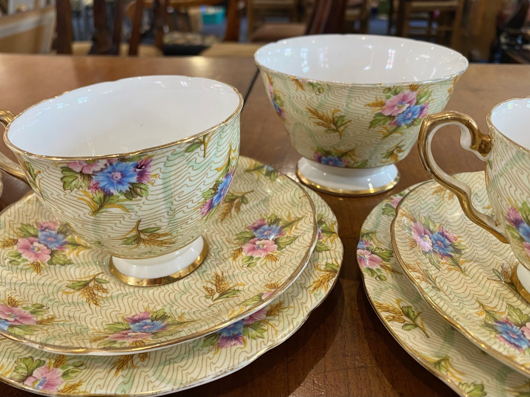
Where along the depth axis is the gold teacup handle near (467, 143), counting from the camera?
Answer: approximately 19.8 cm
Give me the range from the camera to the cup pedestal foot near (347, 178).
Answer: approximately 27.8 cm
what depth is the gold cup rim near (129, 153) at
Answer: approximately 17.8 cm
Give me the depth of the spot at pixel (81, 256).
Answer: approximately 23.0 cm
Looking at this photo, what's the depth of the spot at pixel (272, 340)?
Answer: approximately 18.3 cm
